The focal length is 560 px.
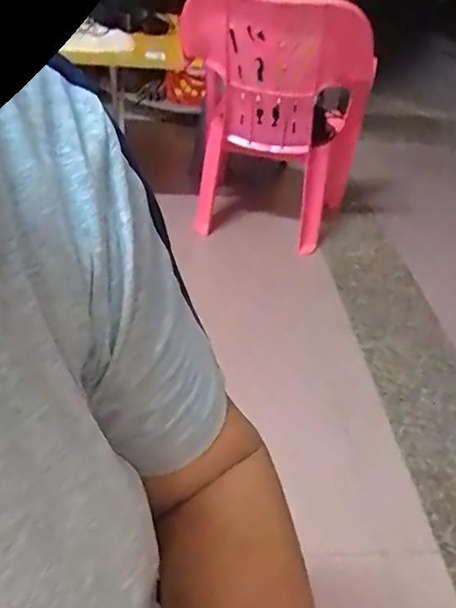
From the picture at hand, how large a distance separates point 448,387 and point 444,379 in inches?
0.72

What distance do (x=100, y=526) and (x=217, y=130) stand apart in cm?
142.7

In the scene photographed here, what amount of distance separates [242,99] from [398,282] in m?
0.64

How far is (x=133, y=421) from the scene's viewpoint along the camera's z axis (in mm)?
265

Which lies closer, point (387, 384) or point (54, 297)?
point (54, 297)

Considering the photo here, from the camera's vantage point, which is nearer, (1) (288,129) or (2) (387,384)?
(2) (387,384)

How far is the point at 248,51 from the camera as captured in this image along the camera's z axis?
1265 mm

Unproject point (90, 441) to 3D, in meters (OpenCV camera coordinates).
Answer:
(-0.051, 0.051, 0.209)

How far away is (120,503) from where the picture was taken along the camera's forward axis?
21.8 cm

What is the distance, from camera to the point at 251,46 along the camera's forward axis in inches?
49.64

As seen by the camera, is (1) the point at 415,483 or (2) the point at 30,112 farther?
(1) the point at 415,483

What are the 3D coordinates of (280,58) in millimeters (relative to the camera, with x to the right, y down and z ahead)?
(118, -549, 1256)

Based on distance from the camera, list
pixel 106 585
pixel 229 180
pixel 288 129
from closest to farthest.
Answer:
1. pixel 106 585
2. pixel 288 129
3. pixel 229 180

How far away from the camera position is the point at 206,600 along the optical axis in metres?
0.26

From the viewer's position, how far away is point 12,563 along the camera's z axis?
19.4 centimetres

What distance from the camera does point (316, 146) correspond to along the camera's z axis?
1.54 metres

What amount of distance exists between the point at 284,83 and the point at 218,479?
1.17m

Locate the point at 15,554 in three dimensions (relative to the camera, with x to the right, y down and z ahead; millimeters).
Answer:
(-74, 87, 194)

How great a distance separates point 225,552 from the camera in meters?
0.28

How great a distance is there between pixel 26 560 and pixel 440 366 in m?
1.26

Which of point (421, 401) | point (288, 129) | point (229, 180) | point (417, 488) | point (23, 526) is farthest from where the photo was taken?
point (229, 180)

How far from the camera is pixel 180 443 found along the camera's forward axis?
290 millimetres

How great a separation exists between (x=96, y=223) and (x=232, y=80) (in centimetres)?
121.6
